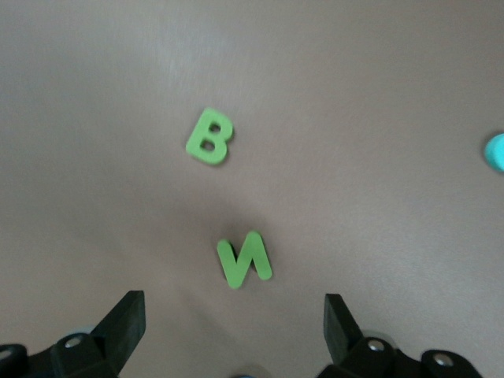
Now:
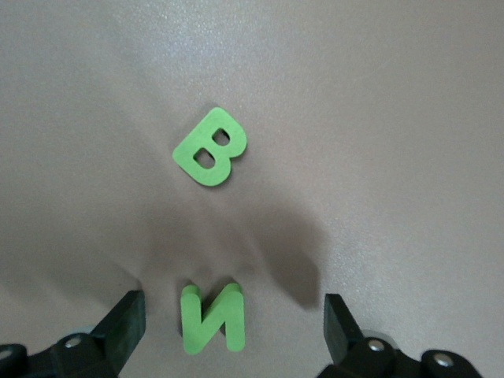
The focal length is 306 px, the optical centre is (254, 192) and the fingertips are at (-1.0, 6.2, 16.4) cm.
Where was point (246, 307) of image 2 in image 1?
[267, 246]
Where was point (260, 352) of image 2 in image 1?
[286, 278]
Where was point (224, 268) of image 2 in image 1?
[243, 221]
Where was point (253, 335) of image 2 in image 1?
[278, 266]
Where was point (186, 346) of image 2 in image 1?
[229, 282]
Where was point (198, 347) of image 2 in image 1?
[239, 282]
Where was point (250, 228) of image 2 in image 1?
[253, 189]
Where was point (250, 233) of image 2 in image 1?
[254, 193]
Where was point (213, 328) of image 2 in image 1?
[245, 265]
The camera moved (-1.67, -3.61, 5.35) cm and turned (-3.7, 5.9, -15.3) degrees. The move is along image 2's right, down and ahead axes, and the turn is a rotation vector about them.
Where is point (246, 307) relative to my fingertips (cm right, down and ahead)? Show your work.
Same point in image 1: (267, 246)
Lens distortion: small
Corrected for the turn = (267, 246) rotated by (3.7, -5.9, 15.3) degrees = (224, 224)
Disparity in y = 224 − 307 = -83 px
Pixels from centre = 224 − 192 = 32 px
Depth = (focal length × move down − pixels from centre × move ahead) / disparity = (306 × (-3.61) − 32 × 5.35) / (-83) = (-1104.66 − 171.2) / (-83) = -1275.86 / (-83) = 15.4 cm
Right of the camera = (x − centre x) × depth / focal length = (246 − 254) × 15.4 / 306 = -0.4 cm
Down from the camera = (y − centre y) × depth / focal length = (307 − 192) × 15.4 / 306 = 5.8 cm
Offset = (right, down, depth) − fingertips = (-0.4, 5.8, 15.4) − (-1.0, 6.2, 16.4) = (0.6, -0.4, -1.0) cm
Would closing now pinch that exact spot? yes
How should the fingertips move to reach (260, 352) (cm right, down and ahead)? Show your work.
Same point in image 1: (286, 278)
Lens distortion: small
Corrected for the turn = (286, 278) rotated by (3.7, -5.9, 15.3) degrees = (234, 258)
Disparity in y = 258 − 352 = -94 px
Pixels from centre = 258 − 192 = 66 px
Depth = (focal length × move down − pixels from centre × move ahead) / disparity = (306 × (-3.61) − 66 × 5.35) / (-94) = (-1104.66 − 353.1) / (-94) = -1457.76 / (-94) = 15.5 cm
Right of the camera = (x − centre x) × depth / focal length = (260 − 254) × 15.5 / 306 = 0.3 cm
Down from the camera = (y − centre y) × depth / focal length = (352 − 192) × 15.5 / 306 = 8.1 cm
Offset = (right, down, depth) − fingertips = (0.3, 8.1, 15.5) − (-1.0, 6.2, 16.4) = (1.3, 1.9, -0.9) cm
Would closing now pinch that exact spot? no
